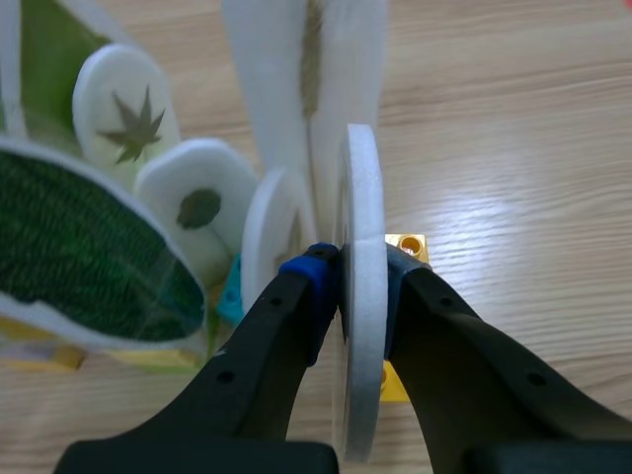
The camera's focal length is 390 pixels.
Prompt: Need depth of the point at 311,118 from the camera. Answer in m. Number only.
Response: 0.140

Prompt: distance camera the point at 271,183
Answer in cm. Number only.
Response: 14.4

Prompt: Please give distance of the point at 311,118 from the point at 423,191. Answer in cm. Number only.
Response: 11.3

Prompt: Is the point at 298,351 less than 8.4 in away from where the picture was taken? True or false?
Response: true

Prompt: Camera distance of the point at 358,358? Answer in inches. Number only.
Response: 3.3

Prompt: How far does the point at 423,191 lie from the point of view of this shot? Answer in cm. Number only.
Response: 23.2

